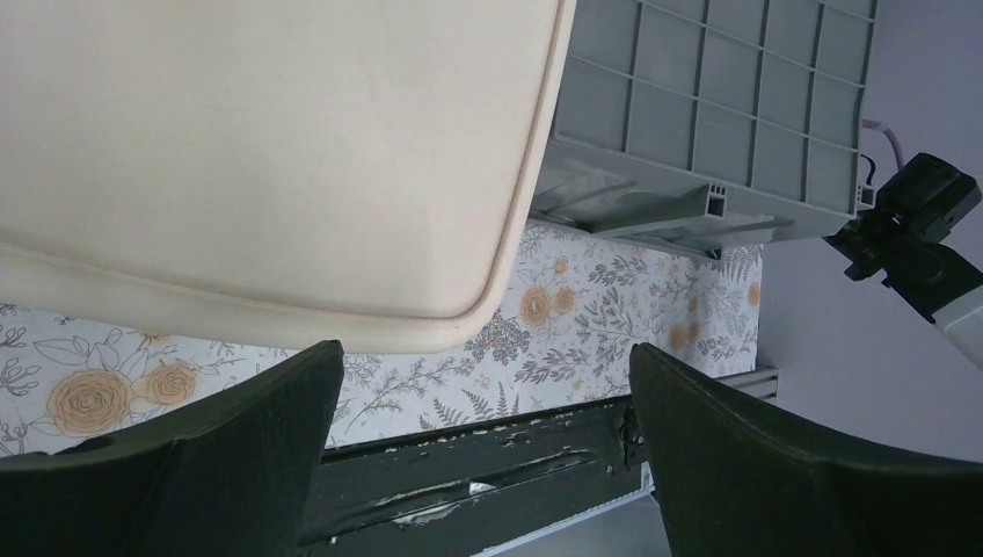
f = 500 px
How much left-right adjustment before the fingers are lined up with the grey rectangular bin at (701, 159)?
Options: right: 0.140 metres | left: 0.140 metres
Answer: right: 0.140 metres
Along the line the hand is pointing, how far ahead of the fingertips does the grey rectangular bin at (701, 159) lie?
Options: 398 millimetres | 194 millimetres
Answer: 194 millimetres
